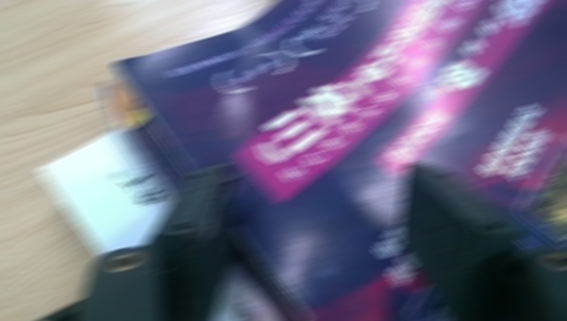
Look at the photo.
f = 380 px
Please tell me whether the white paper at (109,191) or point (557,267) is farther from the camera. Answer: the white paper at (109,191)
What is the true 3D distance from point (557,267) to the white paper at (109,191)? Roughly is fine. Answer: 123 mm
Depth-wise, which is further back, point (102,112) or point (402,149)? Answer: point (102,112)
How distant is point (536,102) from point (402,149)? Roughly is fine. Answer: 57 mm
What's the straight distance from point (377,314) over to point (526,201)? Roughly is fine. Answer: 65 mm
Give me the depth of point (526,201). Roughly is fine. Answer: 127 mm
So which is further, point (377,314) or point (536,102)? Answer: point (536,102)
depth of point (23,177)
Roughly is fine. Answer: 156 mm
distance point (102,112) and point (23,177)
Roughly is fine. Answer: 44 mm
